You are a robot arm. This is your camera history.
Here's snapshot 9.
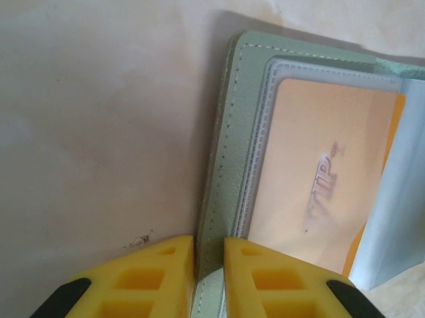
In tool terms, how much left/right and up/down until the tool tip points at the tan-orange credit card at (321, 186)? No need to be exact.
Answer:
4 cm right and 1 cm up
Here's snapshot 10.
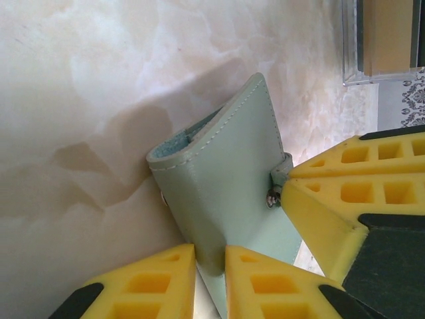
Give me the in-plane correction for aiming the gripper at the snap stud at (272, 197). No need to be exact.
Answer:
3 cm right and 0 cm up
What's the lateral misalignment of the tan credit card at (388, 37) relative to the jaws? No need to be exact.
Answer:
17 cm right
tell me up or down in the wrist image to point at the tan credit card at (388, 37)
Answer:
Up
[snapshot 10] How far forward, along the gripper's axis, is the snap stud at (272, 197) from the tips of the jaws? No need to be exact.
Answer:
Roughly 3 cm
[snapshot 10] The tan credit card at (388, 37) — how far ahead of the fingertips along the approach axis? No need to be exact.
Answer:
Roughly 21 cm
